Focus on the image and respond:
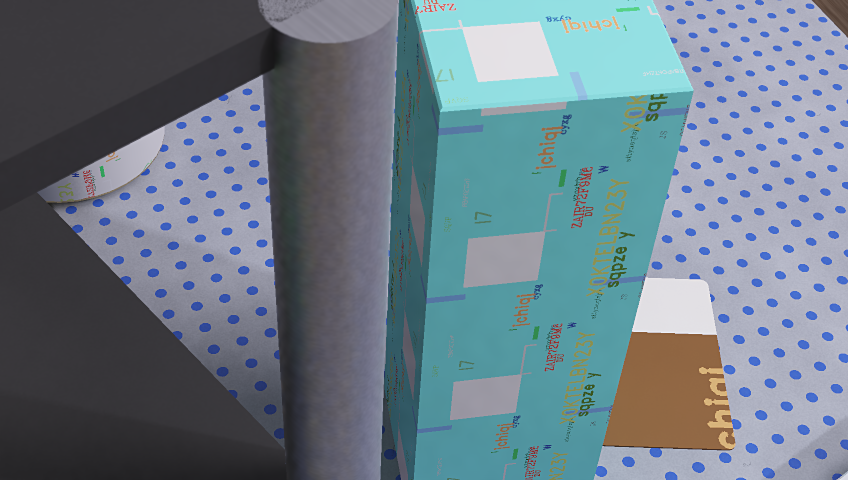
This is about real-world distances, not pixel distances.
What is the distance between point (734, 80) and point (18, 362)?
42.8cm

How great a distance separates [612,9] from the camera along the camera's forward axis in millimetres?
363

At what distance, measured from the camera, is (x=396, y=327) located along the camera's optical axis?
467 mm

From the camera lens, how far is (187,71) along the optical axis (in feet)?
0.633

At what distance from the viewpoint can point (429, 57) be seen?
34.6 cm

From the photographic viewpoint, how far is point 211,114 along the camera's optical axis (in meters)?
0.628

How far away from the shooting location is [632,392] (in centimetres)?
53.0

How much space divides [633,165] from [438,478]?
0.154 meters

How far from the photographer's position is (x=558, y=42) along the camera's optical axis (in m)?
0.352

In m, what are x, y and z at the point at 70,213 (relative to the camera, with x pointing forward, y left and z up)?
(0.582, 0.154, 0.012)

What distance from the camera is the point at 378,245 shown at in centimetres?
23.8

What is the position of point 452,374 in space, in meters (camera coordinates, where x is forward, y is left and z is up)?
(0.417, -0.009, -0.042)

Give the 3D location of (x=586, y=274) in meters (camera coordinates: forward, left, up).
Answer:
(0.391, -0.048, -0.010)

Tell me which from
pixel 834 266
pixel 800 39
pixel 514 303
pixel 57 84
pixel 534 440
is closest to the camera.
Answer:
pixel 57 84

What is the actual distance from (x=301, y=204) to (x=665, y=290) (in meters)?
0.364

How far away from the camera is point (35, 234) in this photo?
36.6 cm

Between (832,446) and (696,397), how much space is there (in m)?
0.055

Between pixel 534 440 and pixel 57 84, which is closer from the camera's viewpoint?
pixel 57 84

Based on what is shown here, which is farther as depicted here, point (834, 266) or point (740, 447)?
point (834, 266)

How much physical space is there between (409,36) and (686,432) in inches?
8.81

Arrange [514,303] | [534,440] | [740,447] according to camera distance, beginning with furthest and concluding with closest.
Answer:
1. [740,447]
2. [534,440]
3. [514,303]

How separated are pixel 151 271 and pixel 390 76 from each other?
0.369 metres

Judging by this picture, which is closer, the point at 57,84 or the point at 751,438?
the point at 57,84
